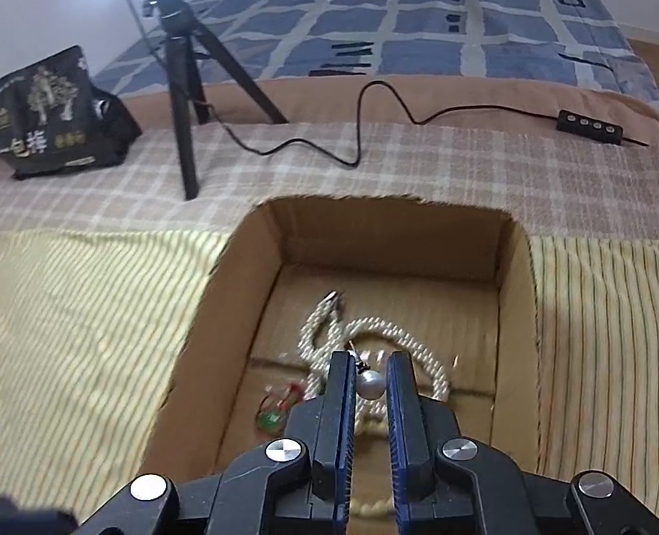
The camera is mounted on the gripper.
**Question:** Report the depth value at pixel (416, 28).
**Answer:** 60.5 centimeters

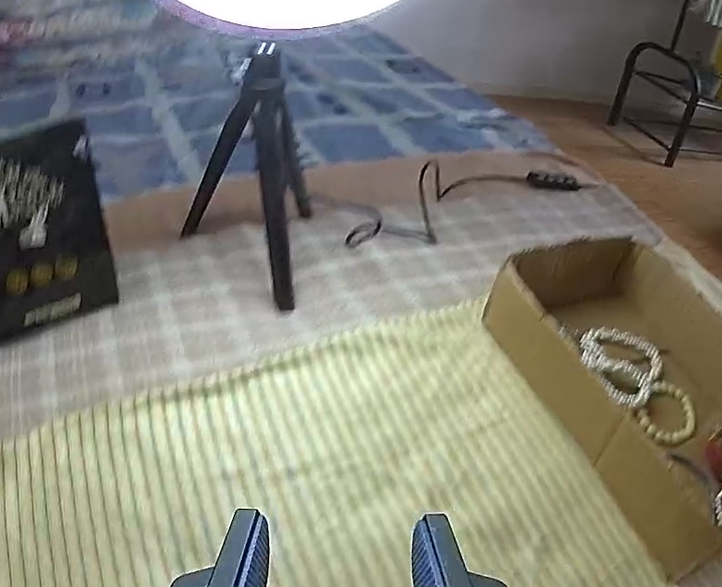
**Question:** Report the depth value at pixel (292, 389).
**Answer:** 37.6 centimeters

